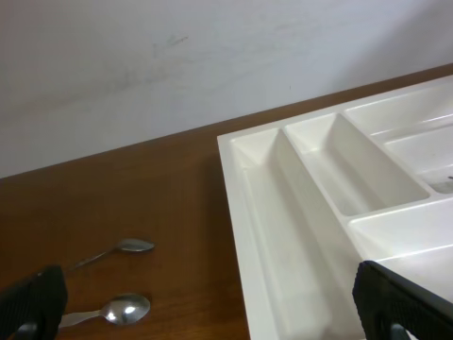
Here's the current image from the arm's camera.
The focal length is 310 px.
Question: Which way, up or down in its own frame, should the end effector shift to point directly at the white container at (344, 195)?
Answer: Down

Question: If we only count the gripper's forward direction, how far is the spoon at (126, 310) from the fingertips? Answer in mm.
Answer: 125 mm

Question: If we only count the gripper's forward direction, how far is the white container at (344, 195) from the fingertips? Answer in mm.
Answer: 239 mm

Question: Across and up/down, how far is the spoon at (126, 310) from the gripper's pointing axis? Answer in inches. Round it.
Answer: Left 3 in, down 7 in

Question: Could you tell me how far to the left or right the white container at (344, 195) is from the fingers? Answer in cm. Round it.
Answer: Right 15 cm

